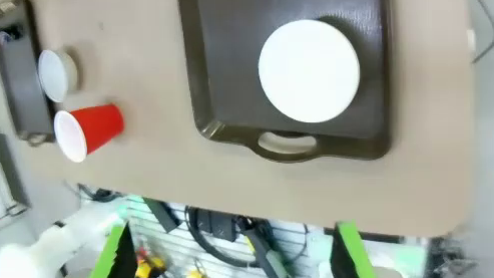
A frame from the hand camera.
Checking: how far is the small white bowl near (57, 67) from my camera right now?
687 millimeters
What width must the gripper clear to close on the cup near (81, 129)?
83 millimeters
Any idea how far the cup near (81, 129) is from the small white bowl near (57, 67)?
182 millimeters
